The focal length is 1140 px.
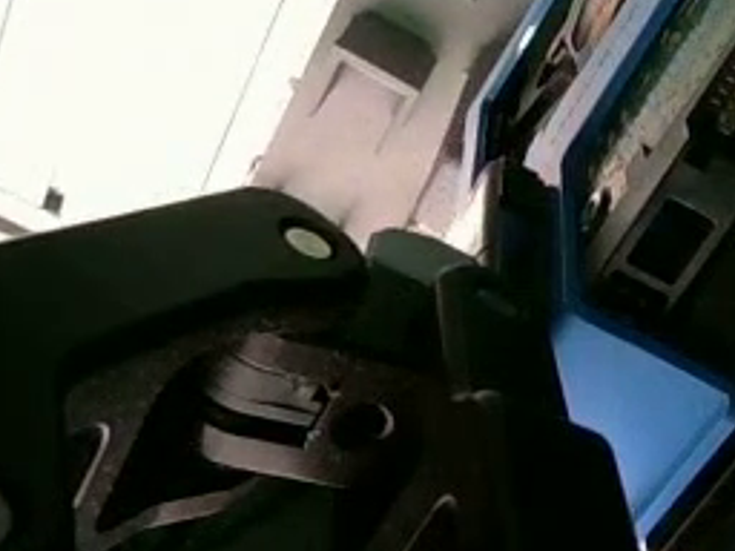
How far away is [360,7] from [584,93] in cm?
33.3

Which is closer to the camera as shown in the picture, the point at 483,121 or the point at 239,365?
the point at 239,365

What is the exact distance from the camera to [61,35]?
0.521 m

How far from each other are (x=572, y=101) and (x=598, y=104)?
0.043ft

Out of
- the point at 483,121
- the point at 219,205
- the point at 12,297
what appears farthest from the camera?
the point at 483,121

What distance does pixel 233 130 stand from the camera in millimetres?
526

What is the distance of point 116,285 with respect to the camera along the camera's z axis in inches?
3.77

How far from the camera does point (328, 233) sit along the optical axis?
0.380ft

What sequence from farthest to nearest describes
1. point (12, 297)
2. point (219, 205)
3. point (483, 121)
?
point (483, 121)
point (219, 205)
point (12, 297)

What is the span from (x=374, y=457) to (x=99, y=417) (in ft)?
0.099

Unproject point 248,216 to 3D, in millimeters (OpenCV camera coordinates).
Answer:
(-11, -5, 112)

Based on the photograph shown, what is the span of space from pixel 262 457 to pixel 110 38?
0.437 metres

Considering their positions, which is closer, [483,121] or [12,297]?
[12,297]

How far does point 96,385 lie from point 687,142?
0.072 m

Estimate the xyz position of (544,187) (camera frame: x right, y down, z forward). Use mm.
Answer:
(25, -12, 157)

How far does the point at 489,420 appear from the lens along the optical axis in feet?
0.308

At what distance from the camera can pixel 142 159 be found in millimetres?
542

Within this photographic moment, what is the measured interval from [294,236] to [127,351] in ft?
0.088

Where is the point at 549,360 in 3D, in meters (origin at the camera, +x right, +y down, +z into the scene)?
(0.018, 0.008, 0.111)

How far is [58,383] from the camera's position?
8.5 centimetres

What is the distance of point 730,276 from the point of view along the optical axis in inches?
5.03

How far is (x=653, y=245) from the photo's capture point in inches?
5.13
